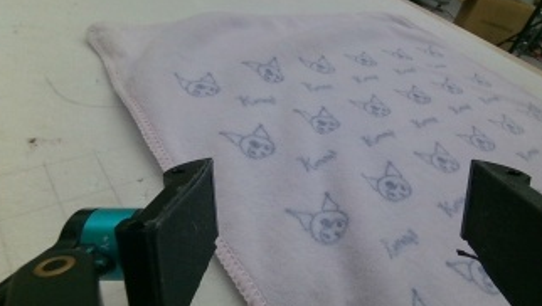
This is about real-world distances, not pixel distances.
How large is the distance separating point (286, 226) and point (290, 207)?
0.037ft

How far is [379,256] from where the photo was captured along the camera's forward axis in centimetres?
15.8

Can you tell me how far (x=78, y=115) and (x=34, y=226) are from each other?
0.233ft

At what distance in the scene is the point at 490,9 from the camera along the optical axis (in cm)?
234.7

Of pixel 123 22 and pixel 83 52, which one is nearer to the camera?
pixel 83 52

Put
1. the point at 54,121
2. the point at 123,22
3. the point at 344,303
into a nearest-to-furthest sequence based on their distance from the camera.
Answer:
1. the point at 344,303
2. the point at 54,121
3. the point at 123,22

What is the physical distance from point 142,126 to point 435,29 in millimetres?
407

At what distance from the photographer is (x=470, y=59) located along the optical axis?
1.288 ft

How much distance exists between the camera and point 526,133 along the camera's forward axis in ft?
0.918

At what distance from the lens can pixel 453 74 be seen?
346mm

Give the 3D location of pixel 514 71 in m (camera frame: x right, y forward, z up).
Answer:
(0.281, 0.398, 0.095)

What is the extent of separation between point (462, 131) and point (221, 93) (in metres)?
0.175

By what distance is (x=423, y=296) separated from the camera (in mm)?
146

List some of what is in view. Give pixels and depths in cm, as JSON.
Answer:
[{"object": "stitched hem", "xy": [238, 269], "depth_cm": 14.1}]

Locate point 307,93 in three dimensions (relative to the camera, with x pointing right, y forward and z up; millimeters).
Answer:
(26, 257, 42)

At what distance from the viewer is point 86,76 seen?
222mm

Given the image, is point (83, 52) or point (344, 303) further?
point (83, 52)

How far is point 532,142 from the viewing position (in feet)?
0.886
